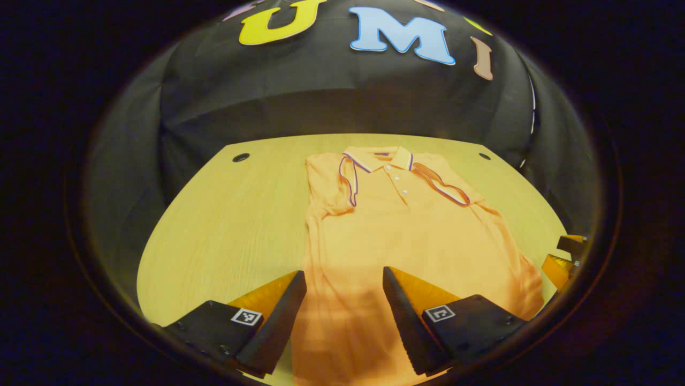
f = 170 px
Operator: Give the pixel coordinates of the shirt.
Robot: (406, 236)
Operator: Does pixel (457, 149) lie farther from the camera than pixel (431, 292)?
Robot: yes
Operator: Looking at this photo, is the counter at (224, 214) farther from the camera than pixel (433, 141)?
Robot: no
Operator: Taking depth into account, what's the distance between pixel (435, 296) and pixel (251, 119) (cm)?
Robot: 71.8
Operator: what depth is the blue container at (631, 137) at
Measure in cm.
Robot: not in this picture
